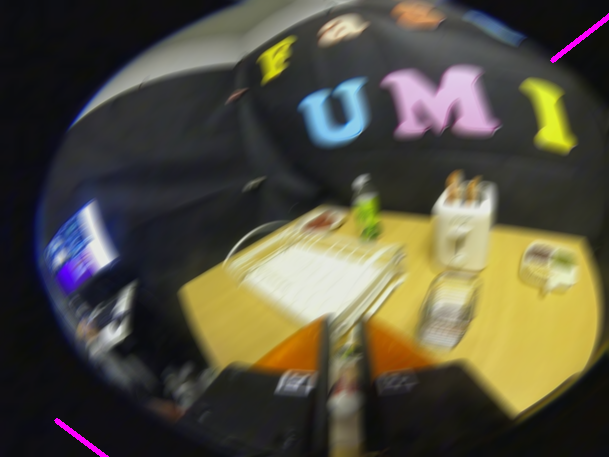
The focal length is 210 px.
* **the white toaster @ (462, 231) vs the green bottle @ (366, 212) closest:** the white toaster
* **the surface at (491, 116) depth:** 33 centimetres
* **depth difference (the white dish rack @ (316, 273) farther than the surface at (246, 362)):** 19 centimetres
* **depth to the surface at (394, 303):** 35 centimetres
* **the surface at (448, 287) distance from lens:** 24 centimetres
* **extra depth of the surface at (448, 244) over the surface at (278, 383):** 27 centimetres
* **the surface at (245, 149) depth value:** 114 centimetres
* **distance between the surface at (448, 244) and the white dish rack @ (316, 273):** 31 centimetres
